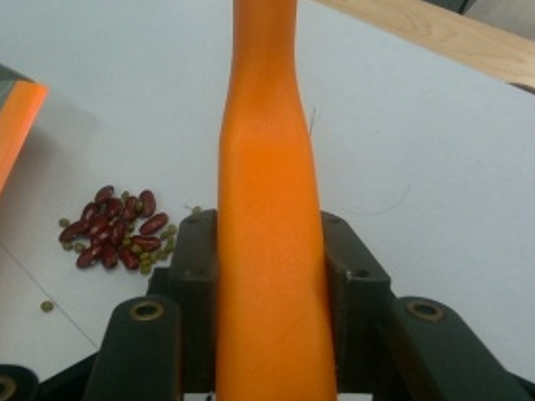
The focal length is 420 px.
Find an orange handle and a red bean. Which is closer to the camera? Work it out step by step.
Orange handle: pixel (276, 386), depth ≈ 7.3 cm
Red bean: pixel (156, 222), depth ≈ 21.6 cm
Depths: 7.3 < 21.6
Closer: orange handle
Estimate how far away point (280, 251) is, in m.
0.087
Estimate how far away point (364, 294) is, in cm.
7.5
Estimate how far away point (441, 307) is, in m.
0.072
